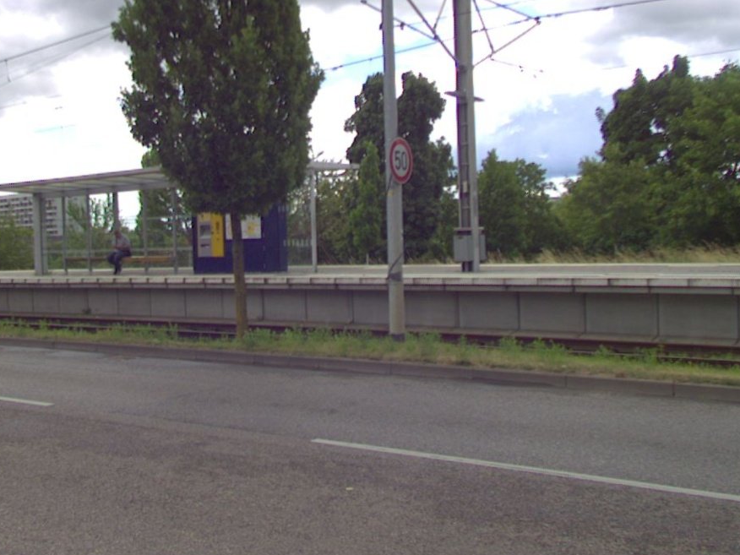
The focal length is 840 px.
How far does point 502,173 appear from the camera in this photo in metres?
78.5

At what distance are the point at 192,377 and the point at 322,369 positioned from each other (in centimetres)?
161

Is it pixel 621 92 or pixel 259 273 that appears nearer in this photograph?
pixel 259 273

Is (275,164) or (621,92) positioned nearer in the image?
(275,164)

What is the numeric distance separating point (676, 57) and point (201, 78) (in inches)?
1337

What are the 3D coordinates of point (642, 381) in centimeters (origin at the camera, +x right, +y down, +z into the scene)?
(261, 98, 884)

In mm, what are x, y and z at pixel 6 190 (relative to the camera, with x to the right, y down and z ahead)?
(-10841, -2516, 23769)

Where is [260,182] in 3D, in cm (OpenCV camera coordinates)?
(-163, -137, 1234)

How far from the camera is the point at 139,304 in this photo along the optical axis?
21314 millimetres

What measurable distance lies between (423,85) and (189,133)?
114ft

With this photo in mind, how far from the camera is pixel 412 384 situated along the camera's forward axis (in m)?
9.42

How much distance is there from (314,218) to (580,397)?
13154 millimetres

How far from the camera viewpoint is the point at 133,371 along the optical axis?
422 inches

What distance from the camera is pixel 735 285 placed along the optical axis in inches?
560

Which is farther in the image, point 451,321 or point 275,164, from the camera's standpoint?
point 451,321

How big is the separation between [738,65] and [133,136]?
111 ft

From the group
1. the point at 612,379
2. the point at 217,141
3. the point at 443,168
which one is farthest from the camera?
the point at 443,168

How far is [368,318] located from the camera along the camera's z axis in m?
18.1

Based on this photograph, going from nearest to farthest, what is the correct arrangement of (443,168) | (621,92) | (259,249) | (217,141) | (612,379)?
(612,379) < (217,141) < (259,249) < (621,92) < (443,168)

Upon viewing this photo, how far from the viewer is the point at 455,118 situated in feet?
61.8

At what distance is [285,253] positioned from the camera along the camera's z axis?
22.0 metres

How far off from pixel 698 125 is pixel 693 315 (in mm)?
21680

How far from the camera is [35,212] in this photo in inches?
1039
